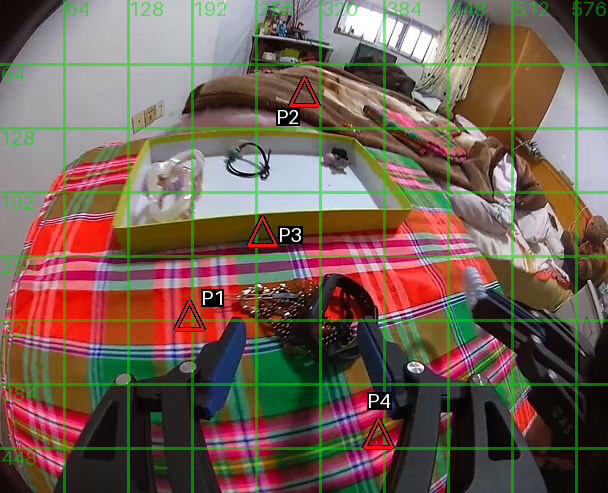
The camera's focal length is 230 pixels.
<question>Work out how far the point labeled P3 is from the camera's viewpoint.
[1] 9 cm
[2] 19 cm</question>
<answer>[2] 19 cm</answer>
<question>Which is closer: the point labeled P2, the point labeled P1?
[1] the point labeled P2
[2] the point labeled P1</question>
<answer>[2] the point labeled P1</answer>
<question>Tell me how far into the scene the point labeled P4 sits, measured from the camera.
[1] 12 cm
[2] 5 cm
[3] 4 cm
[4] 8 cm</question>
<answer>[1] 12 cm</answer>
